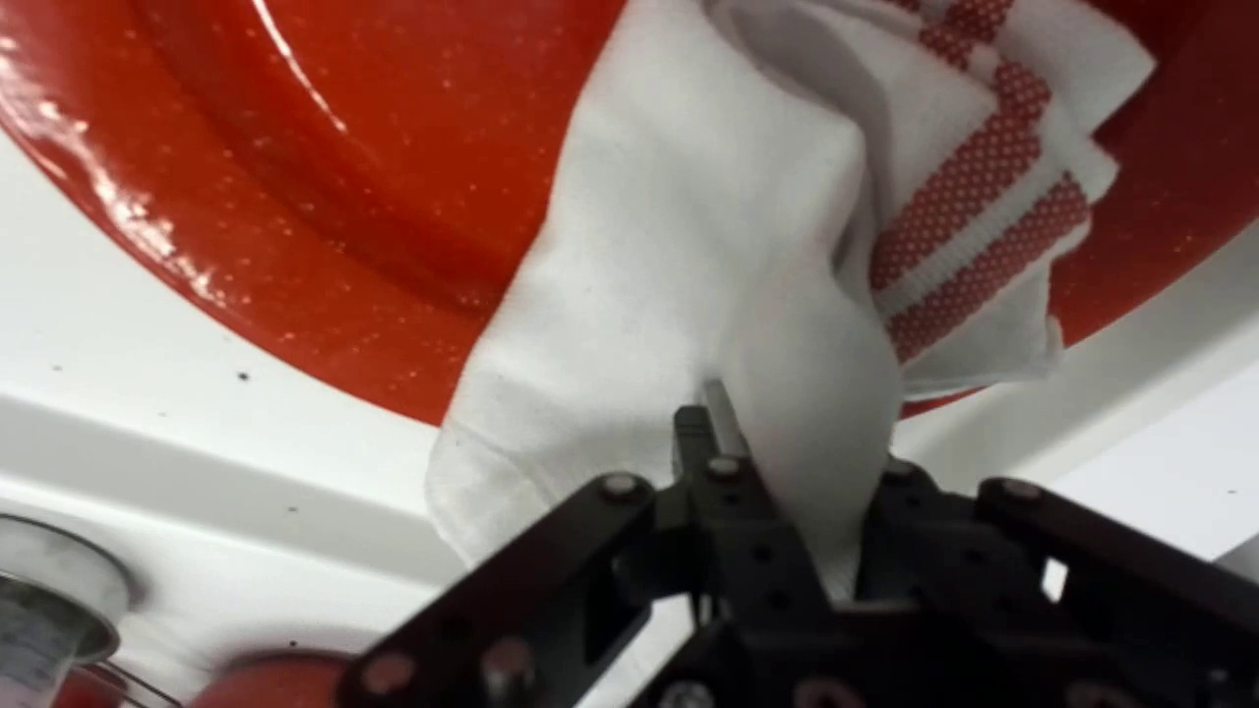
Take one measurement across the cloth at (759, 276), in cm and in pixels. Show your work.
Physical size ≈ 11.3 cm
Opposite edges: (549, 209), (1046, 369)
Size in pixels = √((1046 - 549)² + (369 - 209)²) = 522 px
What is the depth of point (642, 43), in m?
0.137
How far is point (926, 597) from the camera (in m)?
0.098
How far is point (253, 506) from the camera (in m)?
0.252
